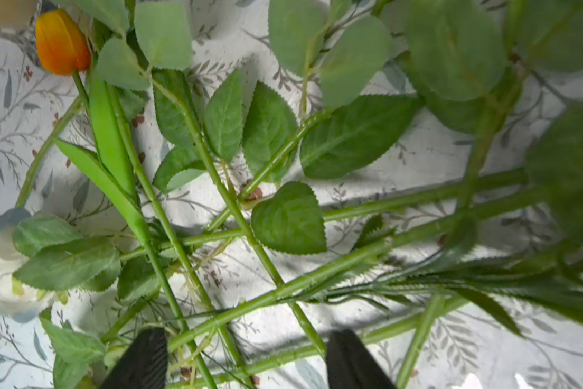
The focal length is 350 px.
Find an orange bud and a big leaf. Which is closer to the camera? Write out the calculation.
Orange bud: at (62, 48), depth ≈ 24.1 cm
Big leaf: at (347, 139), depth ≈ 16.5 cm
Compare the depths: 16.5 < 24.1
Closer: big leaf
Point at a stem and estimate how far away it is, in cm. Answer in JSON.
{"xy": [73, 112], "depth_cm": 28.4}
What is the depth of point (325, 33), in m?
0.175
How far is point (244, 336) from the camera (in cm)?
20.7
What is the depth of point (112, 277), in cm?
23.8
